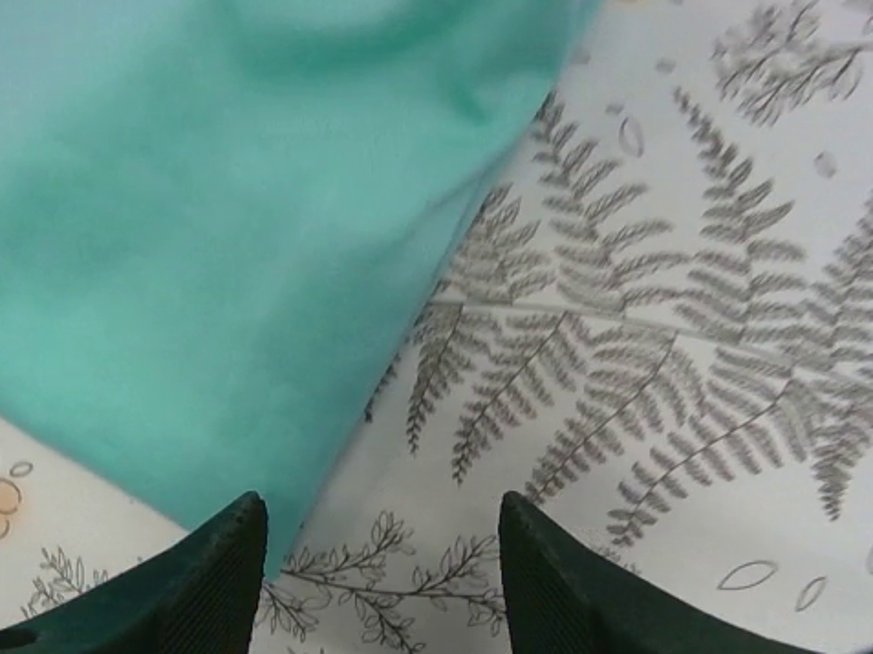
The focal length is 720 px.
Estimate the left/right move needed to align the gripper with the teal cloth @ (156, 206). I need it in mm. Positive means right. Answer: -49
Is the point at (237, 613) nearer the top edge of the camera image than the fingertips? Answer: no
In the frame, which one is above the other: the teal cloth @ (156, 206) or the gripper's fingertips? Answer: the teal cloth @ (156, 206)
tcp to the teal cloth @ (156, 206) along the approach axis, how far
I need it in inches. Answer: 2.1
